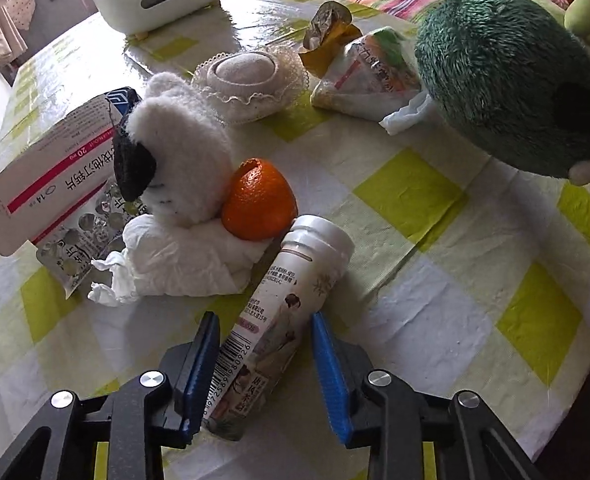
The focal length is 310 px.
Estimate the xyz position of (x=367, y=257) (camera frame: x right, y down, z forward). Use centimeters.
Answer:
(3.8, 0.9, 15.7)

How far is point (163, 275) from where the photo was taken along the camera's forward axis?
13.2cm

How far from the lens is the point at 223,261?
13.7 centimetres

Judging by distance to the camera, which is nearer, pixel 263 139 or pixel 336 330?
pixel 336 330

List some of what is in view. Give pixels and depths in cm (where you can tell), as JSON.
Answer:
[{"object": "lace-edged cushion", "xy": [249, 81]}, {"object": "yellow-checked tablecloth", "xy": [450, 270], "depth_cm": 14.9}, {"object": "blister pack", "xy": [88, 240], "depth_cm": 16.4}, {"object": "white-and-black plush", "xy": [173, 161], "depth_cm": 11.6}, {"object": "white tablet tube", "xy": [287, 290], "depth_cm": 12.0}, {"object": "medicine box", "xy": [59, 175], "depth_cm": 15.8}]

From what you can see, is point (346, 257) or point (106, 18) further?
point (106, 18)

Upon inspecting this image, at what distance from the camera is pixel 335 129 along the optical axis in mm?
205

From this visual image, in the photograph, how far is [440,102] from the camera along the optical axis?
127mm

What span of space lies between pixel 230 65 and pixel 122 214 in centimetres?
12.8

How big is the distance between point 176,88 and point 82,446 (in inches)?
6.78

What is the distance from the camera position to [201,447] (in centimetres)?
11.6

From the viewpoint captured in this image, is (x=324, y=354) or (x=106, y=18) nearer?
(x=324, y=354)

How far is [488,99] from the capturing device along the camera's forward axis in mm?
94

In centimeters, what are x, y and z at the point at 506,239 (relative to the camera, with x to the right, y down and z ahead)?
(13.0, -0.2, 15.4)

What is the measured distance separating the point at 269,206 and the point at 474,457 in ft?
0.42

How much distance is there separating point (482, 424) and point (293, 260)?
0.09m

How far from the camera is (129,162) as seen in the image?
4.23 inches

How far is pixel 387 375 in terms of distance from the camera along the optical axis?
8.0 centimetres
